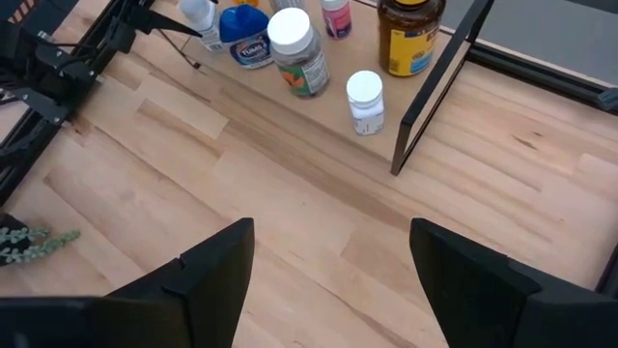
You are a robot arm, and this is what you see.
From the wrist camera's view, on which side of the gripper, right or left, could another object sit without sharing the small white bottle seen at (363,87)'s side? left
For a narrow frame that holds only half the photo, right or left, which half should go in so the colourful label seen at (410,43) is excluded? left
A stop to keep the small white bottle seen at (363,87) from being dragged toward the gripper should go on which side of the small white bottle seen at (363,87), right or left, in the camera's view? left
